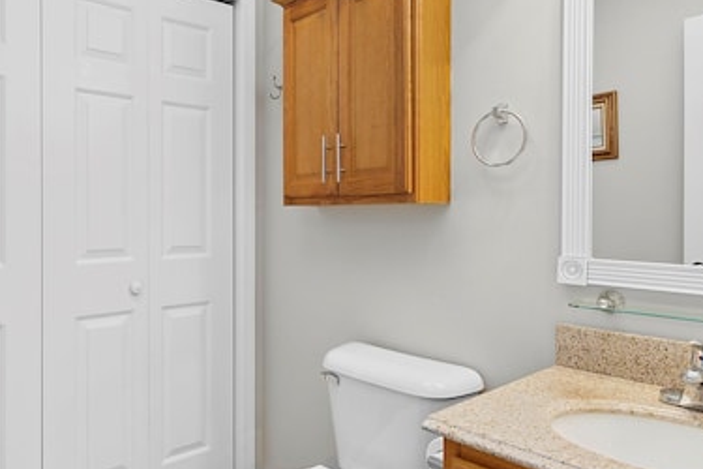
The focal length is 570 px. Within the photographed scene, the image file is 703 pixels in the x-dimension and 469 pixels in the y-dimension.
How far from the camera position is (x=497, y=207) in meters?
1.63

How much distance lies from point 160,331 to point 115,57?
100 centimetres

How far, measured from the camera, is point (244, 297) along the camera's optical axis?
7.58 ft

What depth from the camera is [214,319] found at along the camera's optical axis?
2.25m

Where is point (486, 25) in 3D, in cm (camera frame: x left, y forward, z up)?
(-36, 164, 58)

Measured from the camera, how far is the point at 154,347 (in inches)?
80.9

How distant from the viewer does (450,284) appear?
1.74 m

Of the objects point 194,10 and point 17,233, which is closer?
point 17,233

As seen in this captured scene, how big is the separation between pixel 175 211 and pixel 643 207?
1500mm

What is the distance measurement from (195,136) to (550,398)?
152cm

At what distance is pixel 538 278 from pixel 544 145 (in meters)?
0.34

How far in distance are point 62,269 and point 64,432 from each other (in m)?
0.55

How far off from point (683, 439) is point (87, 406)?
1.70m

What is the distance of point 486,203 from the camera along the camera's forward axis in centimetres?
165

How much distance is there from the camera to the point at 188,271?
7.05 feet

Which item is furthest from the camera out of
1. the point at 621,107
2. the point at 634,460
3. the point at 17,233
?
the point at 17,233

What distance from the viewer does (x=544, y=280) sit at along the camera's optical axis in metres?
1.55

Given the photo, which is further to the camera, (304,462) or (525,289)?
(304,462)

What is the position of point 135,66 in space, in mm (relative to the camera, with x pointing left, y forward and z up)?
(773, 1952, 599)

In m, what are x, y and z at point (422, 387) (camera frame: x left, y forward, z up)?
(-0.18, 1.57, -0.41)

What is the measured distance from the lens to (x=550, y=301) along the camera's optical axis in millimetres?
1545

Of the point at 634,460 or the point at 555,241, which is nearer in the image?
the point at 634,460

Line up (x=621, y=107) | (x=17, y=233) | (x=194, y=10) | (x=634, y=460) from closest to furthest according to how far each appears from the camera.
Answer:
(x=634, y=460) < (x=621, y=107) < (x=17, y=233) < (x=194, y=10)
